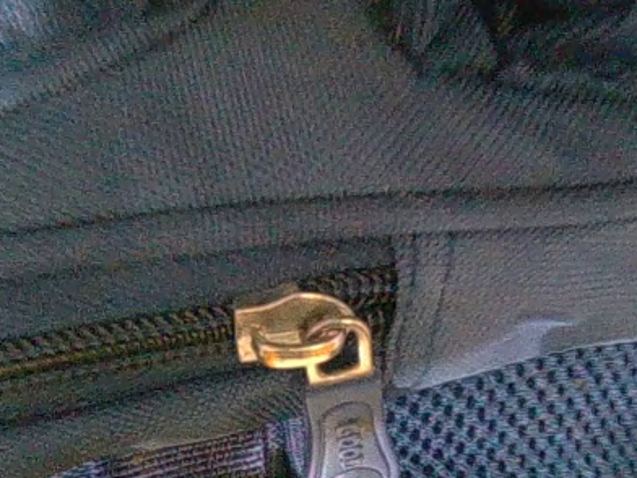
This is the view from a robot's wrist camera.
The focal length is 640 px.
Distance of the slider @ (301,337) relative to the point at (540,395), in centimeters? ~4.4 centimeters
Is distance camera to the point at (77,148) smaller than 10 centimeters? yep
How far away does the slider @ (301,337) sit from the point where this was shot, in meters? ~0.084 meters
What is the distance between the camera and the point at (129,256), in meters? ~0.078 meters
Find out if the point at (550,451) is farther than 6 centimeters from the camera yep
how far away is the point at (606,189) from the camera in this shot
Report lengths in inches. ~3.6 inches
